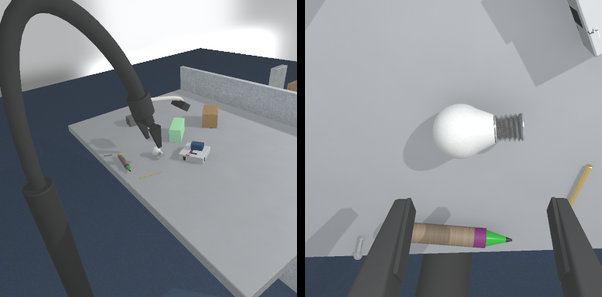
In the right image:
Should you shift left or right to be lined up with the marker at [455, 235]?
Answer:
left
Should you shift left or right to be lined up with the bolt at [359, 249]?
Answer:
left
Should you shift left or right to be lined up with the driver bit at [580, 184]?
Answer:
right
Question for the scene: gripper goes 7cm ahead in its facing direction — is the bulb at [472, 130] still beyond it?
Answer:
No.
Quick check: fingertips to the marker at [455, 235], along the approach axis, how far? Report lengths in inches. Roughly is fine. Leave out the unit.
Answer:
1
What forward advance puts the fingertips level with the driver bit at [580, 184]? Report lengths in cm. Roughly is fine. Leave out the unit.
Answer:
4
